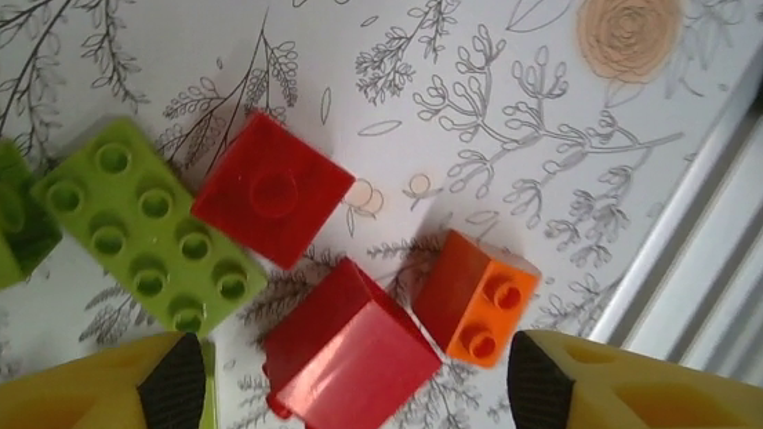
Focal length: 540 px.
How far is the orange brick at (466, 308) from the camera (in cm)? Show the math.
Physical size ~ 3.2 cm
Edges: (444, 352), (494, 254)
Size in pixels = sqrt((494 - 444)**2 + (352 - 254)**2) = 110 px
Depth = focal length * physical size / size in pixels = 540 * 3.2 / 110 = 15.7 cm
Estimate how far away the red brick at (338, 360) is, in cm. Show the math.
Physical size ~ 4.2 cm
Edges: (291, 313), (393, 415)
Size in pixels = sqrt((393 - 291)**2 + (415 - 313)**2) = 144 px
Depth = focal length * physical size / size in pixels = 540 * 4.2 / 144 = 15.8 cm
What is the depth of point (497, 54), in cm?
17.1
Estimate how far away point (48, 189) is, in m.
0.139
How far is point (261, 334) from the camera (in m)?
0.172
